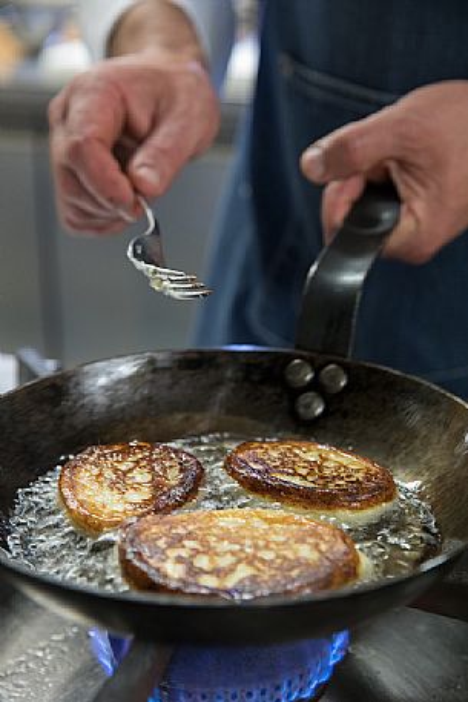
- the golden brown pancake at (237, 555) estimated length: 0.108 metres.
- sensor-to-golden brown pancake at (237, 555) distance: 0.658 metres.
